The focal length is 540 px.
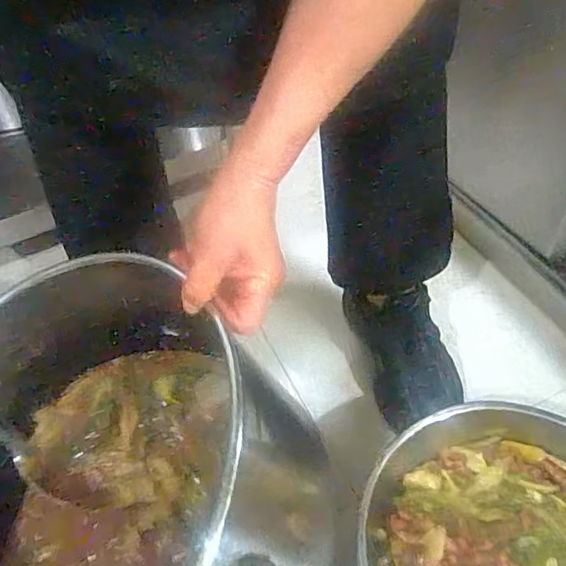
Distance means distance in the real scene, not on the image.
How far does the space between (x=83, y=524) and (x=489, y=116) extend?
0.734 metres

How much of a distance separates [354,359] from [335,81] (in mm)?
429

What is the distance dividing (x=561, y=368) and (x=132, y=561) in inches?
22.54

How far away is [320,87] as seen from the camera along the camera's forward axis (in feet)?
1.202

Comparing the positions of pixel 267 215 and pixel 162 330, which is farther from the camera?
pixel 162 330

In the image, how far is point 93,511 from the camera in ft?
1.837

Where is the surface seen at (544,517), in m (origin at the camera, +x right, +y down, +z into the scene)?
(0.245, 0.220, 0.496)

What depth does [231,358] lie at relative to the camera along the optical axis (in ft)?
1.181

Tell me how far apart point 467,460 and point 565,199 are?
0.360 m

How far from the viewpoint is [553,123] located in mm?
688

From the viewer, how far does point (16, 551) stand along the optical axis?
0.540m

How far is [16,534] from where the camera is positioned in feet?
1.794

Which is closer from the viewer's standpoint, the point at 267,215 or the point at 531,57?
the point at 267,215

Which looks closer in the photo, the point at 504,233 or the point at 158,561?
the point at 158,561

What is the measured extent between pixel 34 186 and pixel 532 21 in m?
0.907

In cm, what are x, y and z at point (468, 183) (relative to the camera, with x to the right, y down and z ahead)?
(28.6, -15.1, 83.3)

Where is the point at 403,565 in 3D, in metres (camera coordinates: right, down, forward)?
(0.120, 0.282, 0.528)

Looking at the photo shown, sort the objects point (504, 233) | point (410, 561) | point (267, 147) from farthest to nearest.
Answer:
point (504, 233) → point (410, 561) → point (267, 147)

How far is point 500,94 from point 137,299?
22.13 inches

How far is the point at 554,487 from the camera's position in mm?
546

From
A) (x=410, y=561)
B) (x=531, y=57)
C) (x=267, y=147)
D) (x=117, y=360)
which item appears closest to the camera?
(x=267, y=147)

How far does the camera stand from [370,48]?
35.8 cm

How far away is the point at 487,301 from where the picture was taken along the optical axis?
0.792 m
